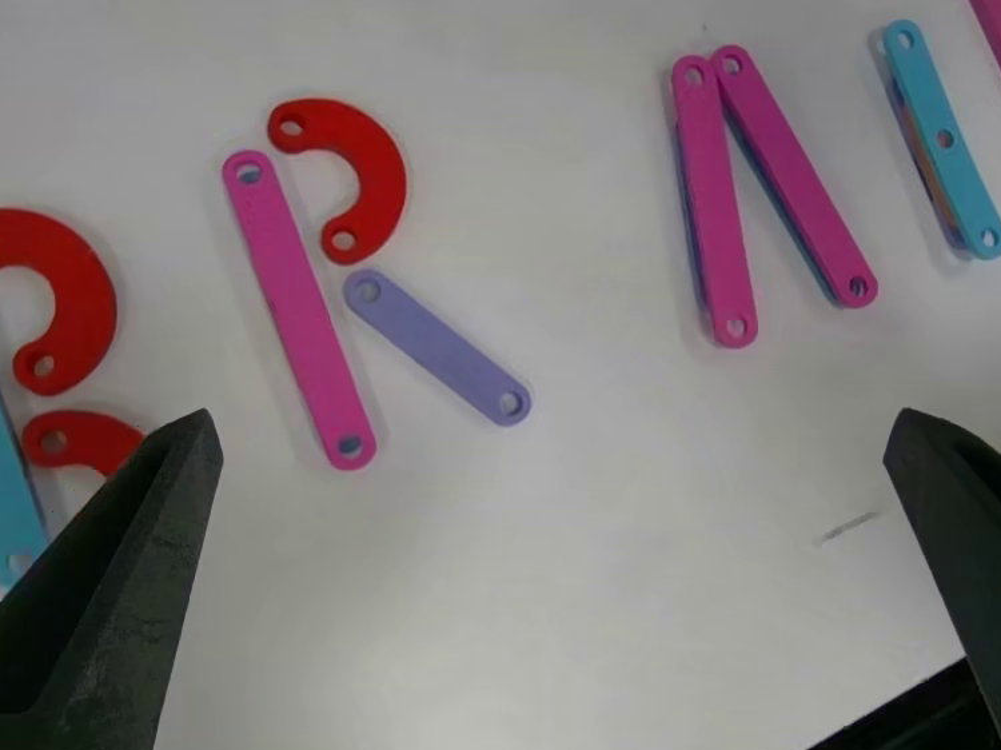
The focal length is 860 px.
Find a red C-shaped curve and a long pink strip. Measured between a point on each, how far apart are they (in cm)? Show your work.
Red C-shaped curve: at (315, 124), depth ≈ 34.3 cm
Long pink strip: at (706, 168), depth ≈ 36.6 cm
Difference in the image plane ≈ 16.2 cm
Depth difference = 36.6 - 34.3 = 2.3 cm
Distance = √(difference in the image plane² + depth difference²) = √(16.2² + 2.3²) = 16.4 cm
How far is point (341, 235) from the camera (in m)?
0.34
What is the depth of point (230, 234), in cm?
33.7
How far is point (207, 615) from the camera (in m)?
0.32
